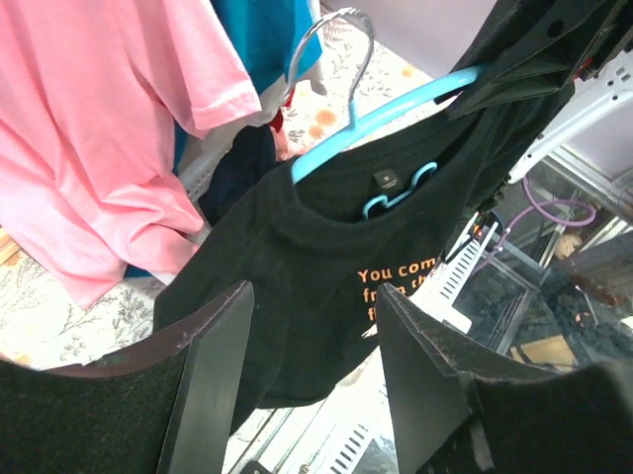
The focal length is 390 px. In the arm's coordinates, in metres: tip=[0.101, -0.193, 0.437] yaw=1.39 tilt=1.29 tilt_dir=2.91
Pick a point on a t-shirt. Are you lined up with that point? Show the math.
T-shirt: pixel (315, 261)
Where the gripper would land if lowered straight down: (272, 354)
Error right in the picture ≈ 0.027 m
Error up in the picture ≈ 0.065 m
Picture right, in the arm's axes = (cos(yaw), sin(yaw)) = (cos(1.39), sin(1.39)) = (0.180, 0.984)
Picture up, in the arm's axes = (-sin(yaw), cos(yaw)) = (-0.984, 0.180)
Move = error right × picture right + error up × picture up = 0.027 × (0.180, 0.984) + 0.065 × (-0.984, 0.180) = (-0.059, 0.038) m
Goal = tip + move = (0.101, -0.193) + (-0.059, 0.038) = (0.042, -0.155) m
Length of the move = √((-0.059)² + 0.038²) = 0.070 m
Lined up (within 0.02 m)? 0.070 ≥ 0.02, so no
